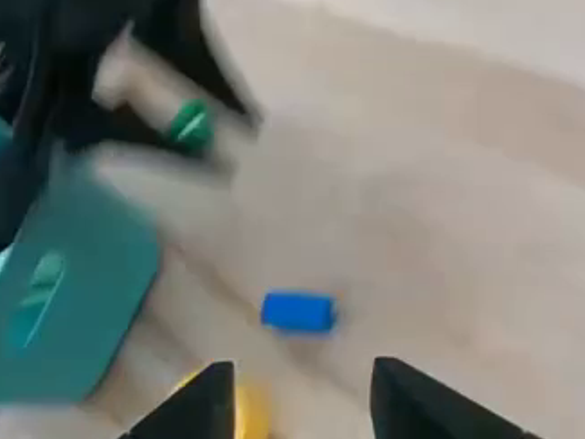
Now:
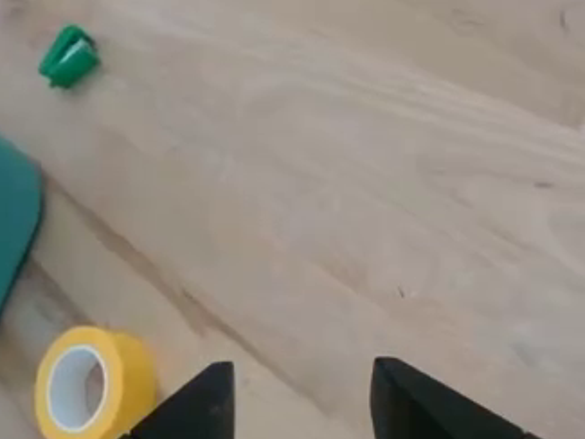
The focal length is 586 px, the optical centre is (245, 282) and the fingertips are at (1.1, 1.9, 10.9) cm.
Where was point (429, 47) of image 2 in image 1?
[533, 144]
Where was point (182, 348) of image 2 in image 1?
[295, 398]
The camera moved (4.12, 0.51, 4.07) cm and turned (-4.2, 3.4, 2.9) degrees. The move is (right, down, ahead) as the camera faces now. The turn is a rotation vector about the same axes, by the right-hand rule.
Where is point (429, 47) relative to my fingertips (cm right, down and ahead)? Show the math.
Match in image 1: (533, 144)
Lens distortion: small
Without the rotation = (533, 144) rotated by (4.2, -3.4, -2.9) degrees = (488, 89)
Shift in x = 488 - 429 = 59 px
Pixels from centre = 488 - 245 = 243 px
Depth = (focal length * move right - pixels from centre * move ahead) / shift = (586 * 4.12 - 243 * 4.07) / 59 = (2414.32 - 989.01) / 59 = 1425.31 / 59 = 24.2 cm
Right of the camera = (x - centre x) * depth / focal length = (429 - 245) * 24.2 / 586 = 7.6 cm
Down from the camera = (y - centre y) * depth / focal length = (47 - 282) * 24.2 / 586 = -9.7 cm
From the fingertips = (right, down, depth) - fingertips = (7.6, -9.7, 24.2) - (1.1, 1.9, 10.9) = (6.5, -11.6, 13.3) cm
Between the fingers? no
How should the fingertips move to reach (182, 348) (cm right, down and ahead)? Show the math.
Match in image 1: (295, 398)
Lens distortion: small
Without the rotation = (295, 398) rotated by (4.2, -3.4, -2.9) degrees = (264, 352)
Shift in x = 264 - 182 = 82 px
Pixels from centre = 264 - 245 = 19 px
Depth = (focal length * move right - pixels from centre * move ahead) / shift = (586 * 4.12 - 19 * 4.07) / 82 = (2414.32 - 77.33) / 82 = 2336.99 / 82 = 28.5 cm
Right of the camera = (x - centre x) * depth / focal length = (182 - 245) * 28.5 / 586 = -3.1 cm
Down from the camera = (y - centre y) * depth / focal length = (348 - 282) * 28.5 / 586 = 3.2 cm
From the fingertips = (right, down, depth) - fingertips = (-3.1, 3.2, 28.5) - (1.1, 1.9, 10.9) = (-4.2, 1.3, 17.6) cm
Between the fingers? no
